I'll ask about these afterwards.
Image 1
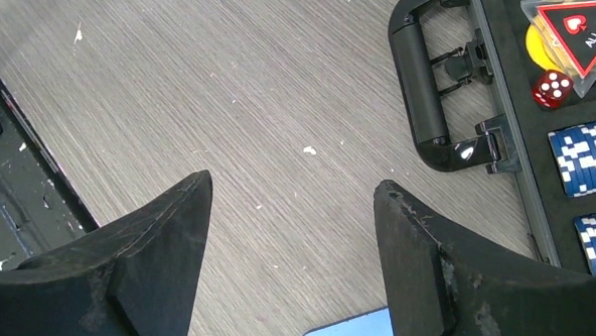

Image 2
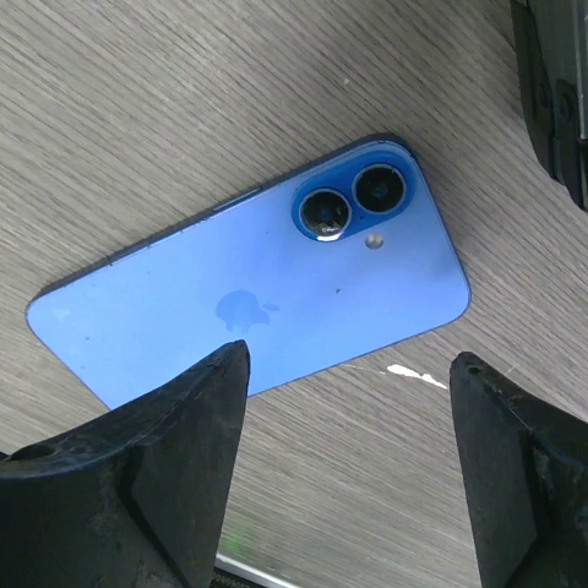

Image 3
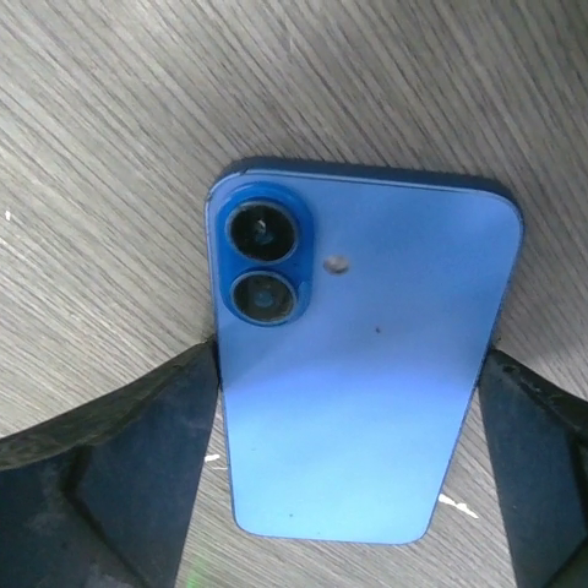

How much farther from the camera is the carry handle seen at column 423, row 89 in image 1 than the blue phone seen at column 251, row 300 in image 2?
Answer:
5.3 inches
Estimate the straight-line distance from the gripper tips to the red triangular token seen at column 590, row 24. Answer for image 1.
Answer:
9.0 inches
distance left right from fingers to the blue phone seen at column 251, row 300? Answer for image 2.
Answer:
1.3 inches left
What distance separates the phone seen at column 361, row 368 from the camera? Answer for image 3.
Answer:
5.5 inches
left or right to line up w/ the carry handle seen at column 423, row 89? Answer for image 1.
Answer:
Right
